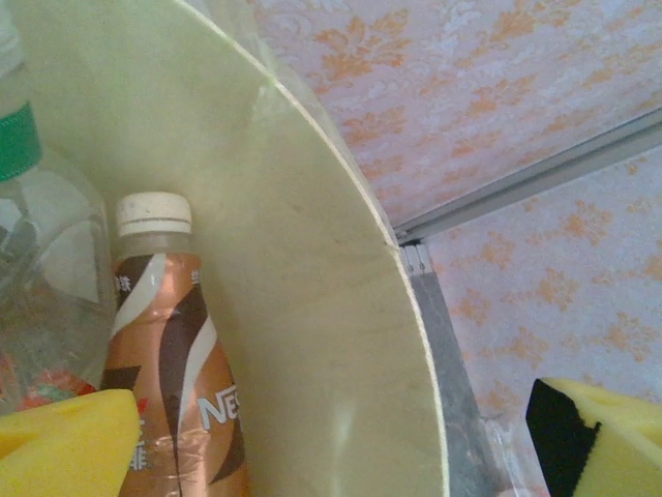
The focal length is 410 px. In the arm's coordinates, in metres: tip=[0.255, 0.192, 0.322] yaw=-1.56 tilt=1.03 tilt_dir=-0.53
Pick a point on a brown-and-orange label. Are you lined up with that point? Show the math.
Brown-and-orange label: at (167, 356)
Going straight down, the gripper lands at: (182, 404)
Error right in the image ~ -0.007 m
Error up in the image ~ 0.019 m
Image right, in the arm's axes = (cos(yaw), sin(yaw)) = (cos(-1.56), sin(-1.56)) = (0.011, -1.000)
Image up, in the arm's axes = (-sin(yaw), cos(yaw)) = (1.000, 0.011)
Move = error right * image right + error up * image up = -0.007 * (0.011, -1.000) + 0.019 * (1.000, 0.011) = (0.019, 0.007) m
Goal = tip + move = (0.255, 0.192) + (0.019, 0.007) = (0.274, 0.199) m
Length of the move = sqrt(0.019**2 + 0.007**2) = 0.02025 m
Lined up (within 0.02 m)? 0.02025 >= 0.02, so no
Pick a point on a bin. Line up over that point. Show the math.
Bin: at (148, 93)
Going straight down, the gripper lands at: (182, 404)
Error right in the image ~ -0.041 m
Error up in the image ~ 0.104 m
Image right, in the arm's axes = (cos(yaw), sin(yaw)) = (cos(-1.56), sin(-1.56)) = (0.011, -1.000)
Image up, in the arm's axes = (-sin(yaw), cos(yaw)) = (1.000, 0.011)
Move = error right * image right + error up * image up = -0.041 * (0.011, -1.000) + 0.104 * (1.000, 0.011) = (0.104, 0.042) m
Goal = tip + move = (0.255, 0.192) + (0.104, 0.042) = (0.359, 0.234) m
Length of the move = sqrt(0.104**2 + 0.042**2) = 0.112 m
Lined up before moving (within 0.02 m)? 0.112 >= 0.02, so no
